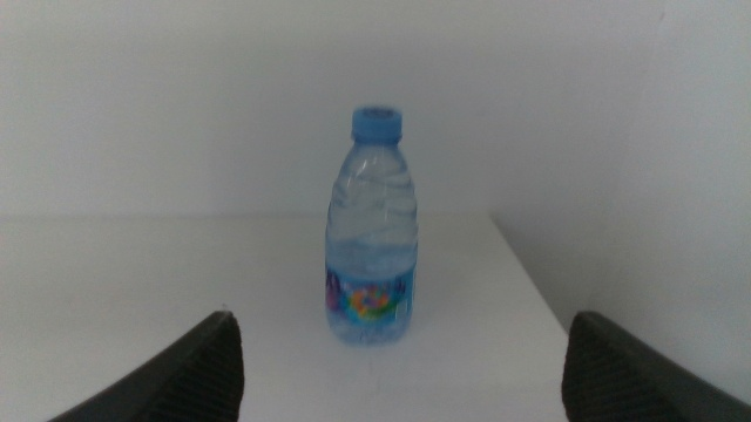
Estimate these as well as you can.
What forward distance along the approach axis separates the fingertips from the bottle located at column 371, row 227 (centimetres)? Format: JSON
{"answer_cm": 22.2}
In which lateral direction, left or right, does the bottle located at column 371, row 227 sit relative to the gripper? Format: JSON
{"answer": "left"}
